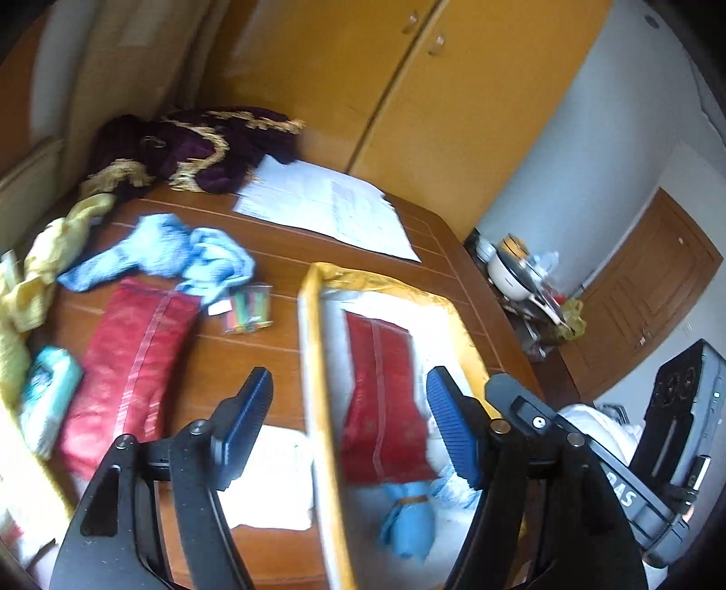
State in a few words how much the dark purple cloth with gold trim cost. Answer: Can't tell from the photo.
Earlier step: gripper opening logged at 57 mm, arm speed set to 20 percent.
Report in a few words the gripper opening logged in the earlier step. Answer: 57 mm
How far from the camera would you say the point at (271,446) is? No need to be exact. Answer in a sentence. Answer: It's about 17 cm away.
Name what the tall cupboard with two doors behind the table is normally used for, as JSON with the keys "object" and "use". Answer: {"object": "cupboard", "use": "storing things"}
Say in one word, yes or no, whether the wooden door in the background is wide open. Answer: No
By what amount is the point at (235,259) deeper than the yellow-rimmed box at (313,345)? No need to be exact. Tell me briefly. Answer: 4 cm farther.
